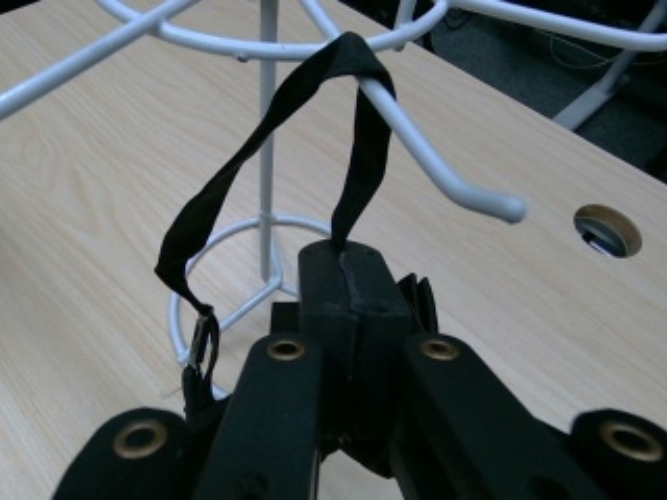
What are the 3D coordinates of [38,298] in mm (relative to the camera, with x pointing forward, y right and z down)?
(267, -184, 31)

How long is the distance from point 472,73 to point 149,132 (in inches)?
57.62

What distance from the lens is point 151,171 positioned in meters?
0.34

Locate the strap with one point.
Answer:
(288,105)

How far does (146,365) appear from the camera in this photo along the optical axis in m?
0.25

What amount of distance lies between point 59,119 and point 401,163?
284mm

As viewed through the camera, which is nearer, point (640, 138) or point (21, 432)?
point (21, 432)

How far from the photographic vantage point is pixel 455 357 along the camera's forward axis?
0.07m

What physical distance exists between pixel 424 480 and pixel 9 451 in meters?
0.25

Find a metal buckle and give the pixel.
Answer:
(203, 338)

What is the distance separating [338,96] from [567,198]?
0.684ft

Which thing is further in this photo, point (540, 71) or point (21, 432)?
point (540, 71)

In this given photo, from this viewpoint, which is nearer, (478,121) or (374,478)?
(374,478)

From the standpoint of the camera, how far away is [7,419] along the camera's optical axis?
227 mm

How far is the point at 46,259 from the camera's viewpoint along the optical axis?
282mm

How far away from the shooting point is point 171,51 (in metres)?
0.42

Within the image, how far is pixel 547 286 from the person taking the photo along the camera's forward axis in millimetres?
322

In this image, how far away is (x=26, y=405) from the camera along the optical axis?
0.23 meters

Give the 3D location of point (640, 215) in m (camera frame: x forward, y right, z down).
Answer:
(0.371, 0.238, -0.027)
